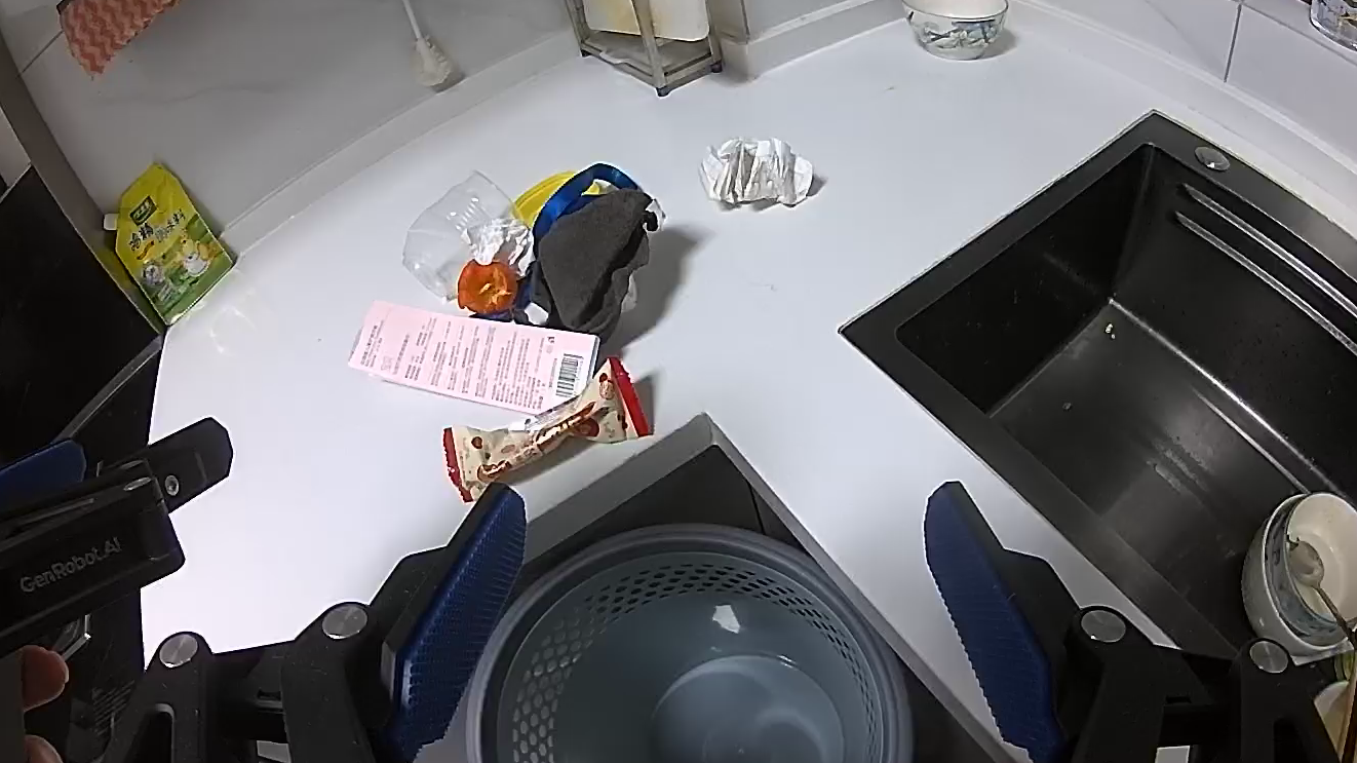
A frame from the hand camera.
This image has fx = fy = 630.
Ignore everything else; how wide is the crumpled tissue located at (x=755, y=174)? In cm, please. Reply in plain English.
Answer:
Side to side, the width of the crumpled tissue located at (x=755, y=174) is about 5 cm.
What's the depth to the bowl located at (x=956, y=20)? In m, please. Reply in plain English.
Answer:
The distance between the lens and the bowl located at (x=956, y=20) is 0.54 m.
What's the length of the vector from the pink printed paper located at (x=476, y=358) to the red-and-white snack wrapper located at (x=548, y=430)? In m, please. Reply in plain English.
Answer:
The direct distance between the pink printed paper located at (x=476, y=358) and the red-and-white snack wrapper located at (x=548, y=430) works out to 0.09 m.
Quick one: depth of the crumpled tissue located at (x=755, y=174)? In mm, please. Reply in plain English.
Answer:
In this image, the depth of the crumpled tissue located at (x=755, y=174) is roughly 461 mm.
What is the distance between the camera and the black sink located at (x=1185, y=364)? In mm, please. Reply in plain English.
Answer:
Measured from the camera, the black sink located at (x=1185, y=364) is 533 mm away.
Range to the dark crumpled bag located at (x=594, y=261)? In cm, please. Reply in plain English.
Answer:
Looking through the camera, the dark crumpled bag located at (x=594, y=261) is about 38 cm away.
